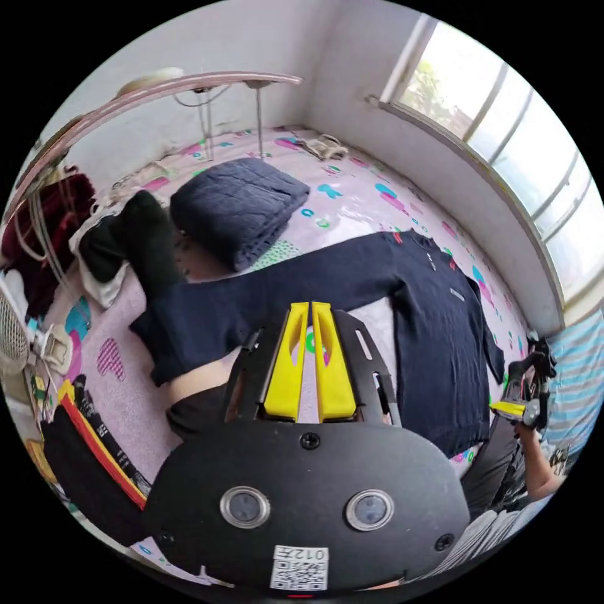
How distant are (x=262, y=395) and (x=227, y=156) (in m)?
1.02

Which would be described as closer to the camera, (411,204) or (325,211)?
(325,211)

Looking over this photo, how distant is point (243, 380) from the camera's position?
71mm

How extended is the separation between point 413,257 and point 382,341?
0.37 meters

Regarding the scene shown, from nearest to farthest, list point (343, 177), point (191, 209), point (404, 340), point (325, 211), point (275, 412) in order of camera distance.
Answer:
point (275, 412) → point (191, 209) → point (404, 340) → point (325, 211) → point (343, 177)

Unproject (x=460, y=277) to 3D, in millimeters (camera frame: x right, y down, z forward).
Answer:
(703, -134, 614)

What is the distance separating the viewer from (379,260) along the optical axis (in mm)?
500

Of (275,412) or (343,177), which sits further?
(343,177)

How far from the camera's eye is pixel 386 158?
94.5cm

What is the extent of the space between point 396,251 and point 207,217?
57.1 cm

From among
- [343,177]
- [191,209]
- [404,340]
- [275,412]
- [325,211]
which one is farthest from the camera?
[343,177]

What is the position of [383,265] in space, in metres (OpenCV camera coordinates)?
(0.234, -0.125, 0.495)

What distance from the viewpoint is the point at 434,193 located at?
0.91 m

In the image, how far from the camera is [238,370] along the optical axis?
0.246 ft

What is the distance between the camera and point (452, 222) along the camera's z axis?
0.88 m

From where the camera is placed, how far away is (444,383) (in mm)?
386

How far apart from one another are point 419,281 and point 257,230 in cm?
51.6

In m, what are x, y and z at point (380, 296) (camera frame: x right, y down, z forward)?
(0.201, -0.027, 0.452)

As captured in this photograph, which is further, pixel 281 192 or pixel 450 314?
pixel 450 314

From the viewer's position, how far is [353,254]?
0.49 meters

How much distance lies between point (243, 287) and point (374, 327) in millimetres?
322

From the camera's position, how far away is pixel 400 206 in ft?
2.38

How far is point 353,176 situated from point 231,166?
2.194 ft
